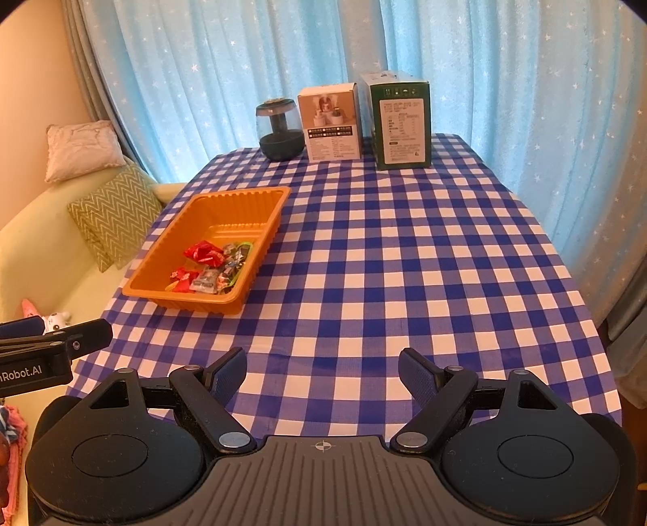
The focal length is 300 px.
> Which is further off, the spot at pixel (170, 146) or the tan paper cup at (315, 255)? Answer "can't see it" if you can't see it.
can't see it
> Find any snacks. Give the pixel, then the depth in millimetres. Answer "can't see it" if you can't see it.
(210, 268), 455 millimetres
